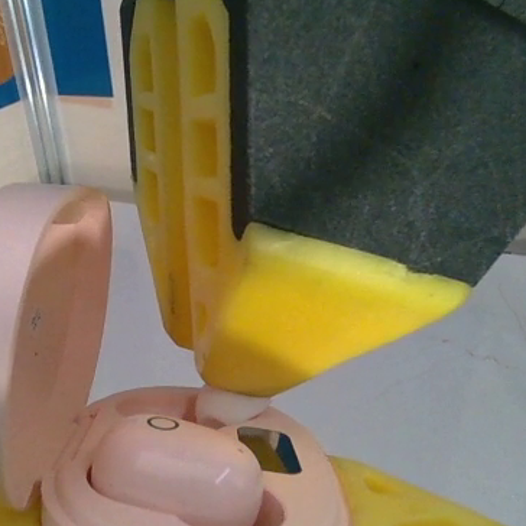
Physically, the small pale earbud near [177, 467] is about 0.020 metres in length.
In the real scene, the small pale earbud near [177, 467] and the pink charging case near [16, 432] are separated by 0.018 metres, point to point.
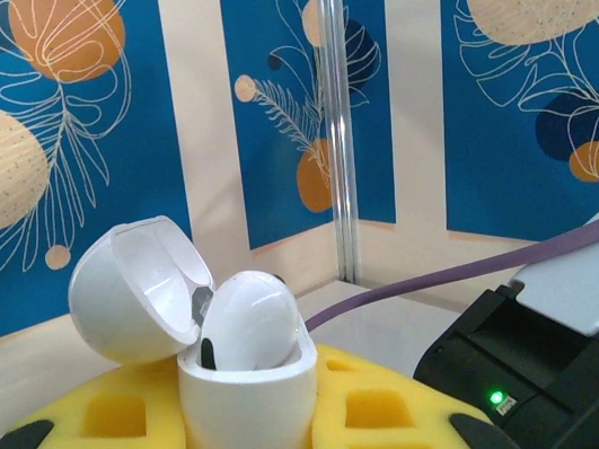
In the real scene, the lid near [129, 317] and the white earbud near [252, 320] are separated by 0.019 metres, point to point.
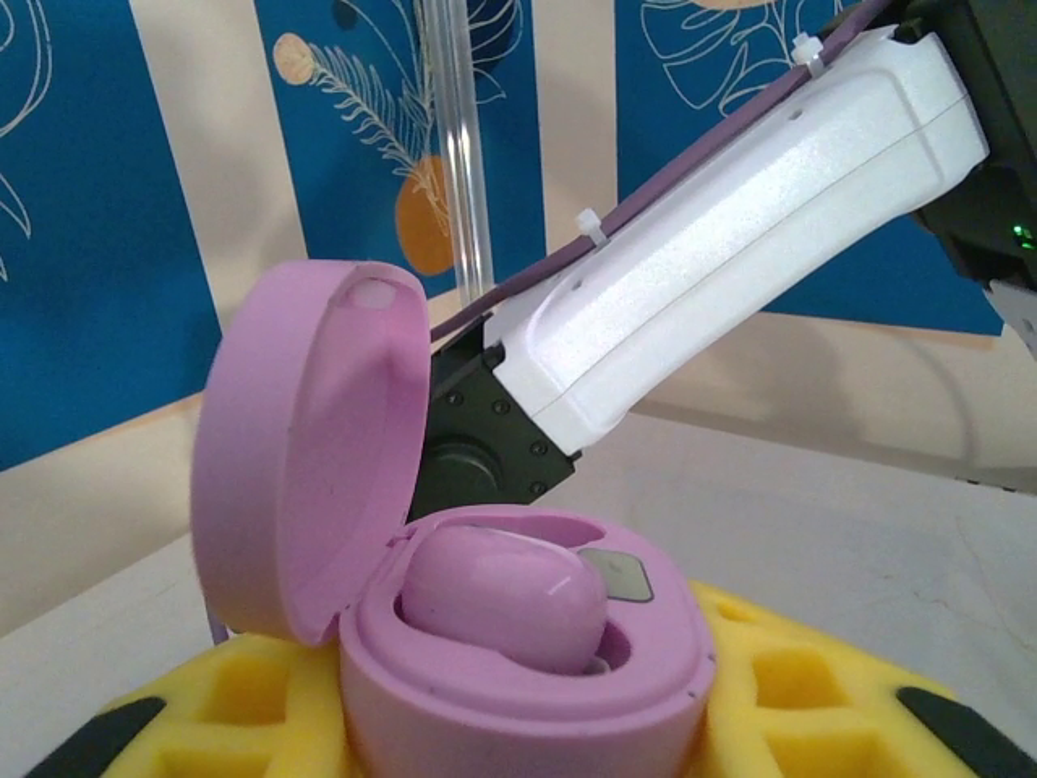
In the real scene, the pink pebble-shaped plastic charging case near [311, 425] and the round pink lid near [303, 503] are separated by 0.009 metres, point to point.
